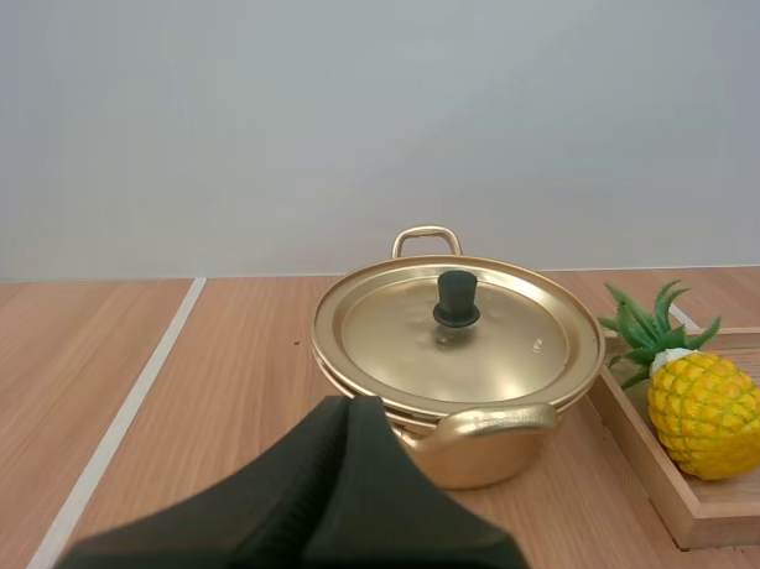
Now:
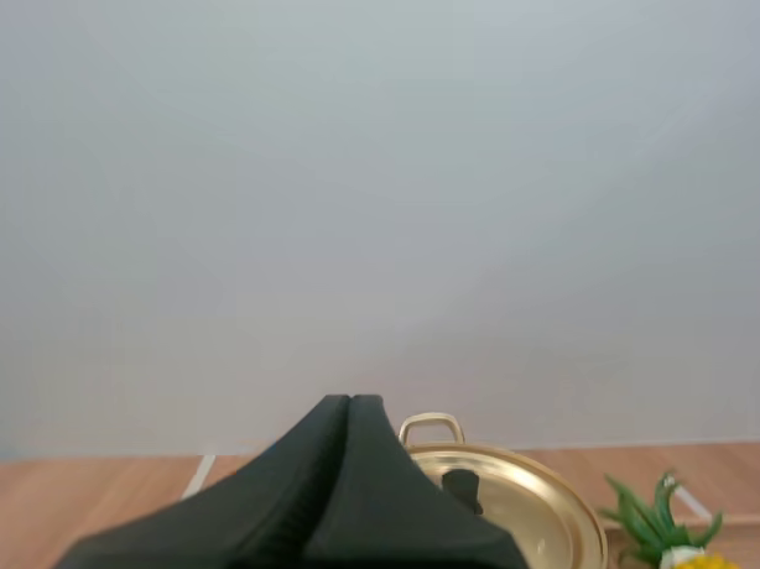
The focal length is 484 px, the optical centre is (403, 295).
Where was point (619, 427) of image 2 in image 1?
[619, 250]
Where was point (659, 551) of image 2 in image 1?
[652, 353]
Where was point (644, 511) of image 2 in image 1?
[642, 318]
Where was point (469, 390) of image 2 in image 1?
[467, 209]
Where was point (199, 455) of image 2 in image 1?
[189, 278]
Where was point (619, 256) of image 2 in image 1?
[646, 53]
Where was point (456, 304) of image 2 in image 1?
[456, 111]
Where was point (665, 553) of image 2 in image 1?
[658, 354]
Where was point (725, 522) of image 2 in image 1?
[720, 331]
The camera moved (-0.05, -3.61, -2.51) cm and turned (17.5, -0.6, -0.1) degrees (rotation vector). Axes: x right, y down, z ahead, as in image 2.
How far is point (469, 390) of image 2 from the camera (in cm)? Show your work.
Same point in image 1: (467, 209)
Lens distortion: small
With the camera's turn undone = (467, 209) rotated by (-17.5, 0.6, 0.1) degrees = (472, 358)
Shift in y = 358 − 390 = -32 px
Pixels from centre = 358 − 295 = 63 px
Depth = (focal length × move down − pixels from centre × move ahead) ÷ shift = (484 × (-3.61) − 63 × (-2.51)) ÷ (-32) = (-1747.24 − (-158.13)) ÷ (-32) = -1589.11 ÷ (-32) = 49.7 cm
